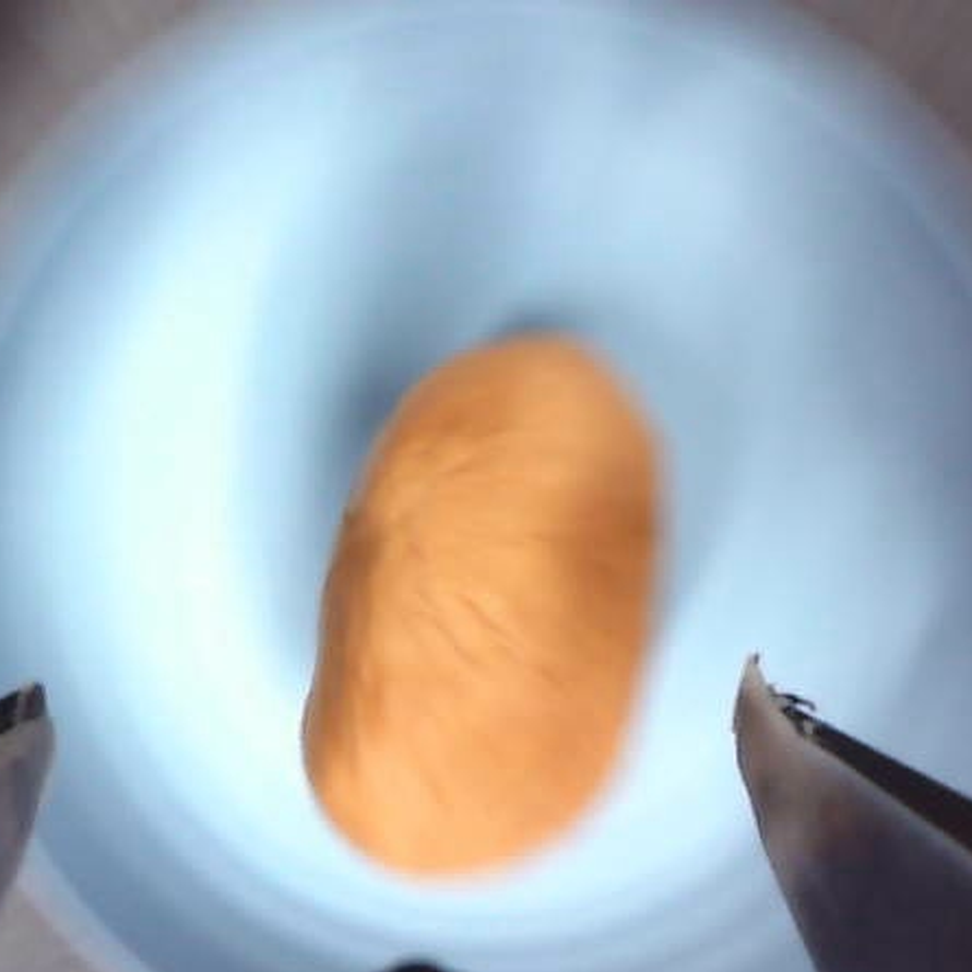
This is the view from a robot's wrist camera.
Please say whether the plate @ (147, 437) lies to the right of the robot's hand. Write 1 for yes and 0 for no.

0

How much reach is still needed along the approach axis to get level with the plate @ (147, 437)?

~2.7 in

